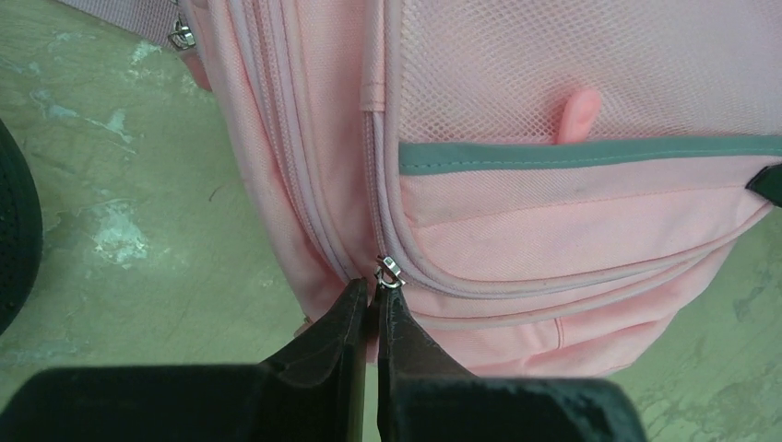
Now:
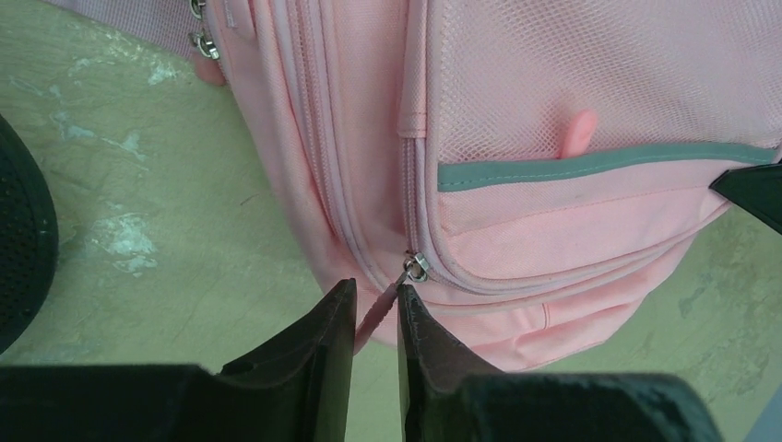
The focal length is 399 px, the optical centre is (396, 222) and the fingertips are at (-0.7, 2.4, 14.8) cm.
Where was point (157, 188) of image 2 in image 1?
[145, 172]
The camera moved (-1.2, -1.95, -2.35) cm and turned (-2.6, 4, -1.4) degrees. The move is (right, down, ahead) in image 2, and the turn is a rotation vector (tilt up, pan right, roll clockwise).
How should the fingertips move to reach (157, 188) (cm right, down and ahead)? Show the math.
Same point in image 1: (145, 172)
Lens distortion: small
Corrected for the turn = (145, 172) rotated by (2.6, -4, 1.4) degrees = (104, 144)
Parallax in x = 104 - 157 = -53 px
Pixels from centre = 104 - 396 = -292 px
Depth = (focal length * move right - pixels from centre * move ahead) / parallax = (399 * (-1.2) - (-292) * (-2.35)) / (-53) = (-478.8 - 686.2) / (-53) = -1165 / (-53) = 22.0 cm
Right of the camera ~ -13.4 cm
Down from the camera ~ -1.9 cm
From the fingertips = (right, down, depth) - fingertips = (-13.4, -1.9, 22.0) - (-0.7, 2.4, 14.8) = (-12.7, -4.3, 7.2) cm
Between the fingers? no
